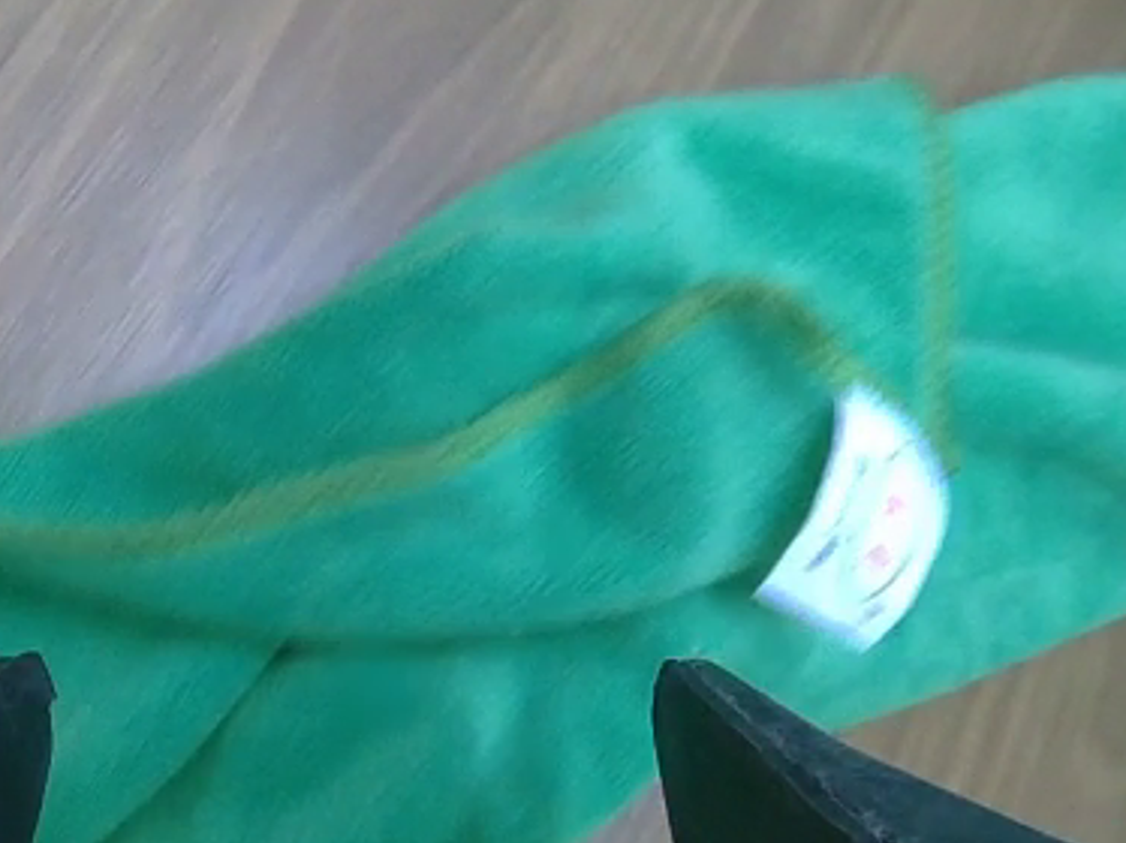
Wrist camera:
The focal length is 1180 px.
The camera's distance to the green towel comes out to 17.8 cm.
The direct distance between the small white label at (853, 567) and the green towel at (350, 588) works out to 7.8 cm.
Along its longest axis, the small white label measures 3.5 cm.
